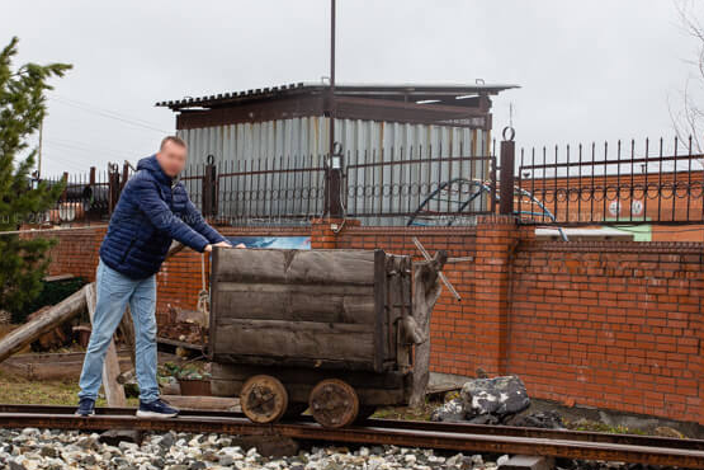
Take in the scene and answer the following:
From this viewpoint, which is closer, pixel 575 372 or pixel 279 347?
pixel 279 347

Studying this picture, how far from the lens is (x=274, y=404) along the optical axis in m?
6.86

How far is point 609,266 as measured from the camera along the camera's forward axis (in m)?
10.6

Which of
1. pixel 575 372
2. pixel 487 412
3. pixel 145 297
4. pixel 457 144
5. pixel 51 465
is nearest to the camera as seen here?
pixel 51 465

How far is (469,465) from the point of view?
6.79 metres

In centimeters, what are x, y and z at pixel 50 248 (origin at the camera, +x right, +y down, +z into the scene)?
(-473, 21, 1555)

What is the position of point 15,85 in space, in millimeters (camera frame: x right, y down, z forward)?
(-5148, -2288, 15105)

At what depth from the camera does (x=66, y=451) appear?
6.68 metres

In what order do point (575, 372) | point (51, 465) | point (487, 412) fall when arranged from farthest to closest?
1. point (575, 372)
2. point (487, 412)
3. point (51, 465)

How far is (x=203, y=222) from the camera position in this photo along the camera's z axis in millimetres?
7417

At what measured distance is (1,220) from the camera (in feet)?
48.3

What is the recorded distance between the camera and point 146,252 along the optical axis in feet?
23.8

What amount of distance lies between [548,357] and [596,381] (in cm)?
62

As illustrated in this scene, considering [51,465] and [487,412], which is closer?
[51,465]

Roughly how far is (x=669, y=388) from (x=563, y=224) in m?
1.94

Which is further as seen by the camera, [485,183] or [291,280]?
[485,183]

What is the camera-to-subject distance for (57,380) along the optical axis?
1192 cm

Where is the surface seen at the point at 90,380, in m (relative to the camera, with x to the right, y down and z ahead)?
(-1.95, 1.09, 7.45)

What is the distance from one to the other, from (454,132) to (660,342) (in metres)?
9.77

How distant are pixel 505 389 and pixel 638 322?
1.92 metres

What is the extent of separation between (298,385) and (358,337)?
68 cm

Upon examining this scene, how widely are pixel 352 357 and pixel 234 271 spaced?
3.23ft

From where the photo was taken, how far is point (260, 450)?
22.5 ft
